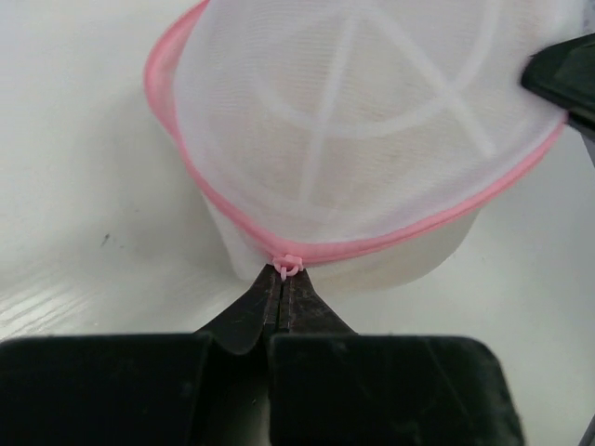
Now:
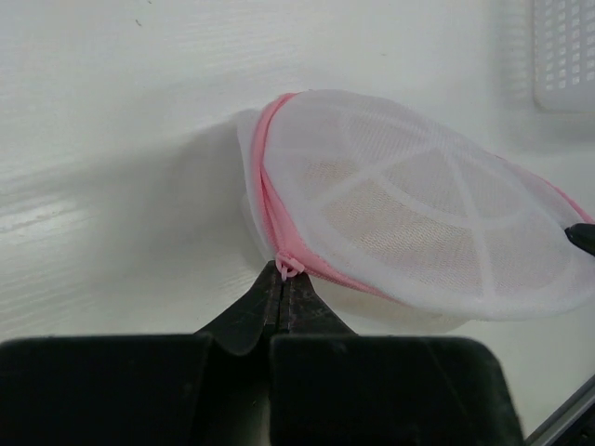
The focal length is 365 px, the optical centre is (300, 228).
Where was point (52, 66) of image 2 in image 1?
out of view
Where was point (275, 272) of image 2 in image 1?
on the gripper
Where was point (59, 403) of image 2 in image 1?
on the gripper
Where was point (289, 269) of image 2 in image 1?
on the gripper
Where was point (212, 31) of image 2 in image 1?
out of view
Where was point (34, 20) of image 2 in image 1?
out of view
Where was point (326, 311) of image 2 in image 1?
on the gripper
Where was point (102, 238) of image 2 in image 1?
out of view
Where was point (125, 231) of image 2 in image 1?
out of view
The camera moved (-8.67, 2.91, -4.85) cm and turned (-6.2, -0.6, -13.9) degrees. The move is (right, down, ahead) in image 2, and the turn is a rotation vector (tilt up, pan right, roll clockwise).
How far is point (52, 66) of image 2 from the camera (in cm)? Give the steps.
Match in image 1: out of view, so can't triangulate
Estimated depth ≈ 19.1 cm
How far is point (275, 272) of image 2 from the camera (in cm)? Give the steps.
Match in image 1: it moves with the camera, so can't triangulate
Estimated depth ≈ 12.7 cm
